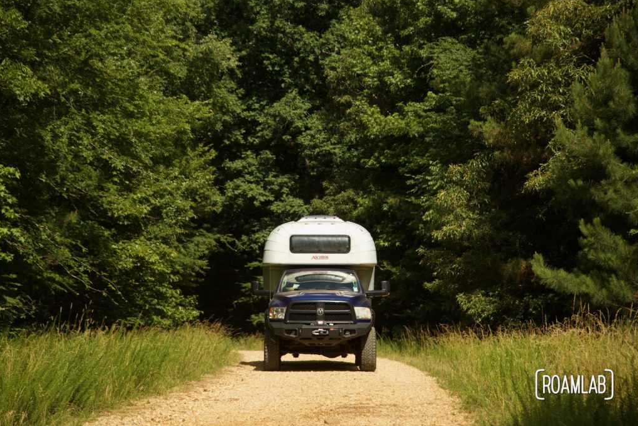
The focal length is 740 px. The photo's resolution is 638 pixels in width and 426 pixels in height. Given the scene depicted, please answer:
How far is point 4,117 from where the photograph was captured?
622 inches

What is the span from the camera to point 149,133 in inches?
866

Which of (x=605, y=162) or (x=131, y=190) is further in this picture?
(x=131, y=190)

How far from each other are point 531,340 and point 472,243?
1131cm

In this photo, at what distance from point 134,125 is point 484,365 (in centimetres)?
1363

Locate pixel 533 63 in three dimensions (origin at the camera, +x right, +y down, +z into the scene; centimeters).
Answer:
(578, -402, 1996)

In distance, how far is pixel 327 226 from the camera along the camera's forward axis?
16.4 metres

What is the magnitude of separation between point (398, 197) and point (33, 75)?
1745 cm

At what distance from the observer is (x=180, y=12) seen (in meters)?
28.8

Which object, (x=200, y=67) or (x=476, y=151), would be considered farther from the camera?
(x=200, y=67)

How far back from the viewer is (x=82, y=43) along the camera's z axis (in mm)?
17335

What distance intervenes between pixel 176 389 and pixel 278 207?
24249 millimetres

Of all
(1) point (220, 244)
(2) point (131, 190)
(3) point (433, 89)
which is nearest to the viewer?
(2) point (131, 190)

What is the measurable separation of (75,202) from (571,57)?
14.2 meters

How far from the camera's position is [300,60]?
1401 inches

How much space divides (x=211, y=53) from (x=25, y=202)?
593 inches

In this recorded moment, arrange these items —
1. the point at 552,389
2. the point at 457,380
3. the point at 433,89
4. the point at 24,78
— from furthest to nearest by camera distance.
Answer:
1. the point at 433,89
2. the point at 24,78
3. the point at 457,380
4. the point at 552,389

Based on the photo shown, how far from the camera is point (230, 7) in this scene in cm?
3716

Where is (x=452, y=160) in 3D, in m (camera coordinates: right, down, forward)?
(4.70, -1.85, 25.99)

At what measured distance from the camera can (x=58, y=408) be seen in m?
7.42

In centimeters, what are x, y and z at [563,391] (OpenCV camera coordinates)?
(244, 178, 738)

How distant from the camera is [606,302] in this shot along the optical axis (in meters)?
16.0

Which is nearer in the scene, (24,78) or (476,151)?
(24,78)
